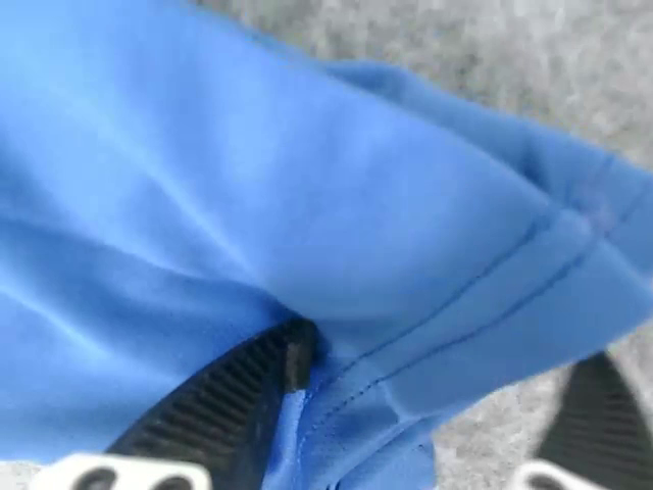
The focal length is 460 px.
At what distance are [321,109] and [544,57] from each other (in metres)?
0.041

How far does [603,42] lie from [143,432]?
107 mm

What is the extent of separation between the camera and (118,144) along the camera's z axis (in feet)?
0.295

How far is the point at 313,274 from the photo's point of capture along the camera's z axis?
0.331 feet

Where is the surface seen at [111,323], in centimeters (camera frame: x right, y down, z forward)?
(-5.3, 1.8, 10.9)

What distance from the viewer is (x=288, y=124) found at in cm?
8.6

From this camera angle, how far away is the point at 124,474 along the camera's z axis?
71 millimetres

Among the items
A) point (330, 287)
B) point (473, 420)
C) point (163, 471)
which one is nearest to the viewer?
point (163, 471)

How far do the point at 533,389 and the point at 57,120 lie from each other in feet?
0.415

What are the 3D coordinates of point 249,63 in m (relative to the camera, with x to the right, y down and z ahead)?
(-0.015, -0.032, 0.082)

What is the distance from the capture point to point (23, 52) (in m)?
0.081

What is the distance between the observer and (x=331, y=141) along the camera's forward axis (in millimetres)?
87

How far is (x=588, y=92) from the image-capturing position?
86 millimetres

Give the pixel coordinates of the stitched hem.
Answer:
[480,306]

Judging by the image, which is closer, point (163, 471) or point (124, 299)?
point (163, 471)

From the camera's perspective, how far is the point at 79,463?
7.1 centimetres

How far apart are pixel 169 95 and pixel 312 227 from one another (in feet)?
0.121
